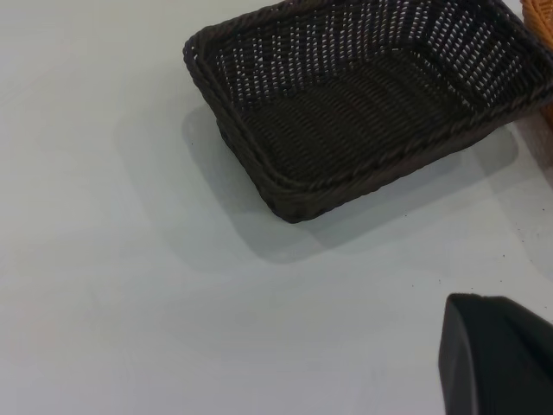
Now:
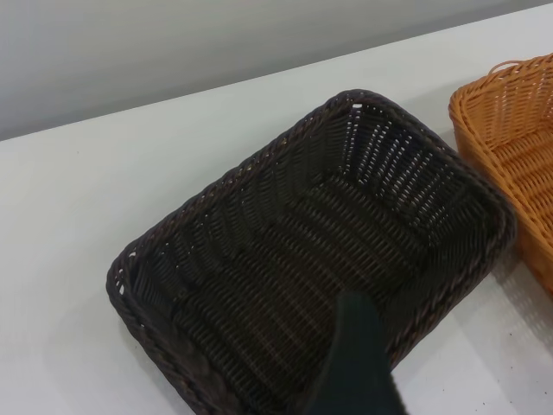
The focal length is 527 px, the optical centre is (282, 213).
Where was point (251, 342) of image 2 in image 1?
[293, 160]
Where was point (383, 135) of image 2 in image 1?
[454, 7]
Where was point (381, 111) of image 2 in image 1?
out of view
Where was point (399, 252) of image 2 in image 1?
[449, 122]
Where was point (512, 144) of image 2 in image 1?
out of view
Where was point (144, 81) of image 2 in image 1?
out of view
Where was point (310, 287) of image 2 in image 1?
[357, 132]
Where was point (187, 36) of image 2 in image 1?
out of view
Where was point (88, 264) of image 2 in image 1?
[165, 85]
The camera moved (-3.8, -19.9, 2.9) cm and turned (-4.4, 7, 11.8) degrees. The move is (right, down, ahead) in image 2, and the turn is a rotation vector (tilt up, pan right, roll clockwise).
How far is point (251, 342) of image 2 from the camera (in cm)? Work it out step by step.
In image 1: (293, 160)
Lens distortion: small
Without the rotation = (293, 160) rotated by (4.4, -7, -11.8) degrees = (213, 124)
Parallax in y = 124 - 342 = -218 px
Pixels from centre = 124 - 213 = -89 px
Depth = (focal length * move down - pixels from centre * move ahead) / parallax = (527 * (-19.9) - (-89) * 2.9) / (-218) = (-10487.3 - (-258.1)) / (-218) = -10229.2 / (-218) = 46.9 cm
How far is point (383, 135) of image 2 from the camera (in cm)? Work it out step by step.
In image 1: (454, 7)
Lens distortion: small
Without the rotation = (454, 7) rotated by (4.4, -7, -11.8) degrees = (341, -60)
Parallax in y = -60 - 135 = -195 px
Pixels from centre = -60 - 213 = -273 px
Depth = (focal length * move down - pixels from centre * move ahead) / parallax = (527 * (-19.9) - (-273) * 2.9) / (-195) = (-10487.3 - (-791.7)) / (-195) = -9695.6 / (-195) = 49.7 cm
